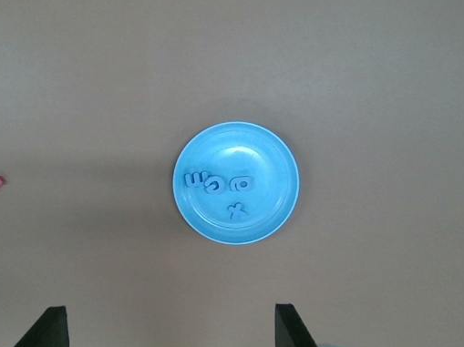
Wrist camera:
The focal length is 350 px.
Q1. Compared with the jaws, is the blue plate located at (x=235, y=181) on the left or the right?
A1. right

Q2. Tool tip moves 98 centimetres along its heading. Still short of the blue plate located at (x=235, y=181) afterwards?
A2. No

